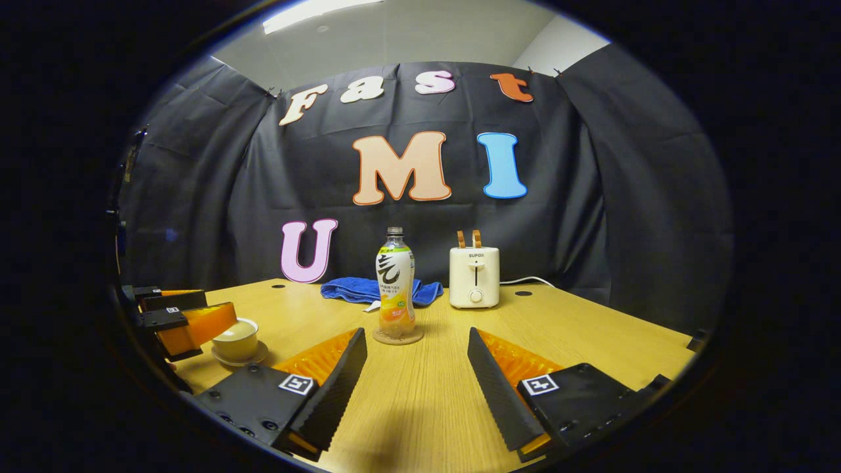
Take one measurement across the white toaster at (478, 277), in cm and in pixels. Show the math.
Actual size ≈ 12.3 cm
Edge pixels: (449, 277), (499, 277)
Size in the image = 499 − 449 = 50 px
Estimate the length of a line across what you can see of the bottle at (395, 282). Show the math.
Actual size ≈ 5.5 cm
Edge pixels: (378, 282), (413, 282)
Size in the image = 413 − 378 = 35 px
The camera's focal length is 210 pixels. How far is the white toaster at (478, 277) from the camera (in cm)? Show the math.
Depth = focal length × actual size / size in the image = 210 × 12.3 / 50 = 51.7 cm
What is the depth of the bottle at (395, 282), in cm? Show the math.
Depth = focal length × actual size / size in the image = 210 × 5.5 / 35 = 33.0 cm
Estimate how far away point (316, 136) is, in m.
0.78
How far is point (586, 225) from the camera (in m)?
0.67
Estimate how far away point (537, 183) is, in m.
0.69
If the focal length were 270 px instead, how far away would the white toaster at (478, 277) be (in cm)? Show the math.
Depth = focal length × actual size / size in the image = 270 × 12.3 / 50 = 66.4 cm
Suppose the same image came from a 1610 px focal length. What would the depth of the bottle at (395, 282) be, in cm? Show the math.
Depth = focal length × actual size / size in the image = 1610 × 5.5 / 35 = 253.0 cm
